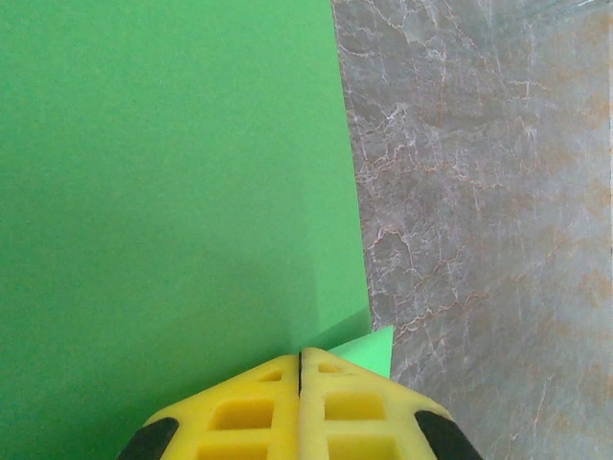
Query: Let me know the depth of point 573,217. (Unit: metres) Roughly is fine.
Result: The distance from the camera to point 573,217 comes out to 0.34 m.
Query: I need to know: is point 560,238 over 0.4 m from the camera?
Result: no
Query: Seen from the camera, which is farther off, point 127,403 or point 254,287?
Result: As for point 127,403 and point 254,287, the farther away is point 254,287.
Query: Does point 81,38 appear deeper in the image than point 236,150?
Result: no
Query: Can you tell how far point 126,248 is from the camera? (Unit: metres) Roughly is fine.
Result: The depth at point 126,248 is 0.07 m.
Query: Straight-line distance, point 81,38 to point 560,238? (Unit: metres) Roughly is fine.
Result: The distance from point 81,38 to point 560,238 is 0.35 m.
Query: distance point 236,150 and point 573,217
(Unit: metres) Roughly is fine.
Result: The straight-line distance between point 236,150 and point 573,217 is 0.36 m.
